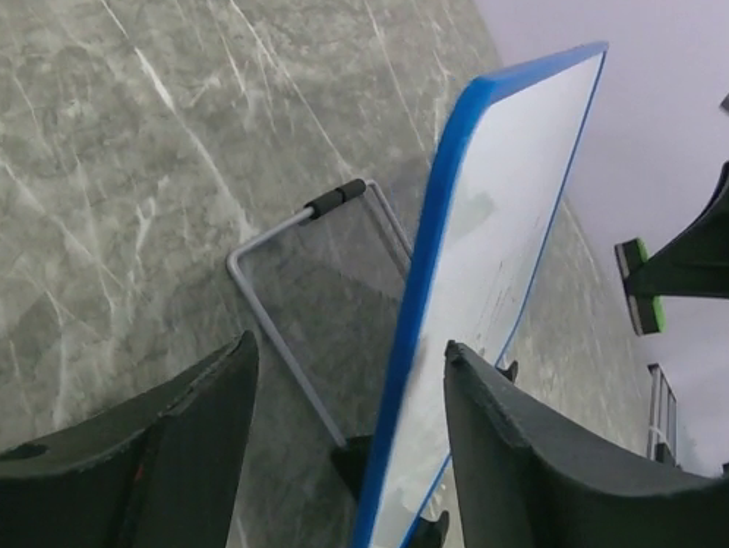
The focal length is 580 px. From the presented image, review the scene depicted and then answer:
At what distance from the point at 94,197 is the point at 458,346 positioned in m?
0.161

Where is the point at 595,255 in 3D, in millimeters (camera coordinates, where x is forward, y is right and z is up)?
(831, 337, 27)

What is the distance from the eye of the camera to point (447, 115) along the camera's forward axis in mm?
552

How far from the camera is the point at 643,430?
717 mm

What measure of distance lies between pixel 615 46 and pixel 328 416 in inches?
28.06

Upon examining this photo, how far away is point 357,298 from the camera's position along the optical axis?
1.107ft

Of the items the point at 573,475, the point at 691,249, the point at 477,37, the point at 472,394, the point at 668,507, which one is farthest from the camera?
the point at 477,37

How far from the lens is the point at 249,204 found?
0.293 m

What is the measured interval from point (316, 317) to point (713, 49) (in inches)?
27.59

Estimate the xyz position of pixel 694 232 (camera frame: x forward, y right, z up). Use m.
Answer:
(0.399, 0.233, 0.029)

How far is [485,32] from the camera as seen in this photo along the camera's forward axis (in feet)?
2.553

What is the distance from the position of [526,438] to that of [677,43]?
32.37 inches

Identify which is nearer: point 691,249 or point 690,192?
point 691,249

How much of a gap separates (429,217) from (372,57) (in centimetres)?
37.9

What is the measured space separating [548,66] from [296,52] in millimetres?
230

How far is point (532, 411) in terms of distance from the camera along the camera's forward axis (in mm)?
97

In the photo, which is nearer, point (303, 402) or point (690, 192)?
point (303, 402)

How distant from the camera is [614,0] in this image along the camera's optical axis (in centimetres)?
75.3

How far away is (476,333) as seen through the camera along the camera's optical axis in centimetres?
23.5

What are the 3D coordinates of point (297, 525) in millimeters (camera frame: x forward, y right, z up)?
(245, -29, -108)

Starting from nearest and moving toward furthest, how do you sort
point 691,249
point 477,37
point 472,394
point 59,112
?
point 472,394 < point 59,112 < point 691,249 < point 477,37

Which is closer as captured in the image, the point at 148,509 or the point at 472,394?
the point at 148,509

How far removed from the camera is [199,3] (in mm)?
319
